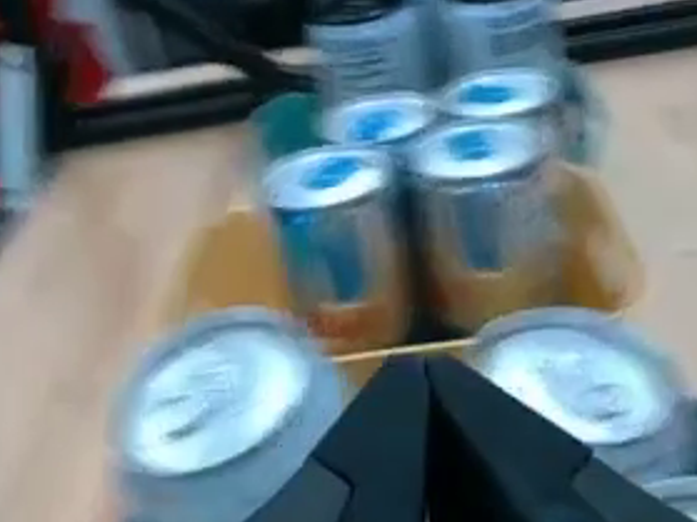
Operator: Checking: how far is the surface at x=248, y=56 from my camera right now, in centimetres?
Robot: About 72.6 cm
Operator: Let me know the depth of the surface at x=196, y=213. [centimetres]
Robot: About 60.9 cm
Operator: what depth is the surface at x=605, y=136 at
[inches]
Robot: About 23.5 in
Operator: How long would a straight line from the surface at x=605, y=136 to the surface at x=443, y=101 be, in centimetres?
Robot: About 28.2 cm
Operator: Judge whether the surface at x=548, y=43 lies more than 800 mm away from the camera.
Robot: No
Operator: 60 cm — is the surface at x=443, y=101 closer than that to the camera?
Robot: Yes
